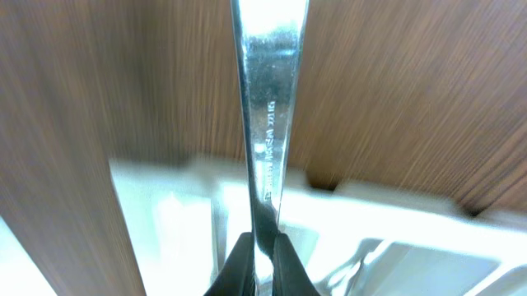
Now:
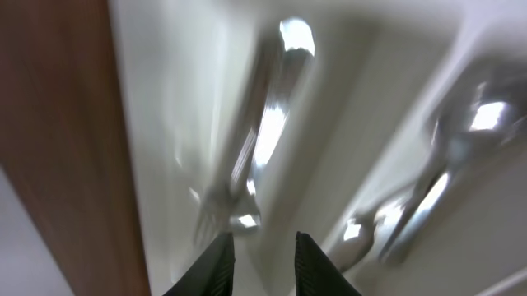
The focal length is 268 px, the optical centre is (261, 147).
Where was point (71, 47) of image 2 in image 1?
[86, 190]
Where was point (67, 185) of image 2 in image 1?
[86, 269]
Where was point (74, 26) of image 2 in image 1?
[88, 179]
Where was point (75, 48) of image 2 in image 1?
[89, 191]
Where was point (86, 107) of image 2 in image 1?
[99, 222]
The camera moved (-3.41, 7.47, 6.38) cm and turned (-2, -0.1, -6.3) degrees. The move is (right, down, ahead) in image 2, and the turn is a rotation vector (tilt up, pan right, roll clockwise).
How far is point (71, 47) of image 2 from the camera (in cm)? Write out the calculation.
Same point in image 1: (86, 190)
Lens distortion: small
Corrected for the turn = (86, 190) rotated by (2, 0.1, 6.3) degrees = (84, 161)
Disparity in y = 161 - 47 = 114 px
Pixels from centre = 161 - 147 = 14 px
Depth = (focal length * move down - pixels from centre * move ahead) / disparity = (268 * 7.47 - 14 * 6.38) / 114 = (2001.96 - 89.32) / 114 = 1912.64 / 114 = 16.8 cm
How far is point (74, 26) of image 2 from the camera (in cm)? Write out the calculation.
Same point in image 1: (88, 179)
Lens distortion: small
Corrected for the turn = (88, 179) rotated by (2, 0.1, 6.3) degrees = (87, 150)
Disparity in y = 150 - 26 = 124 px
Pixels from centre = 150 - 147 = 3 px
Depth = (focal length * move down - pixels from centre * move ahead) / disparity = (268 * 7.47 - 3 * 6.38) / 124 = (2001.96 - 19.14) / 124 = 1982.82 / 124 = 16.0 cm
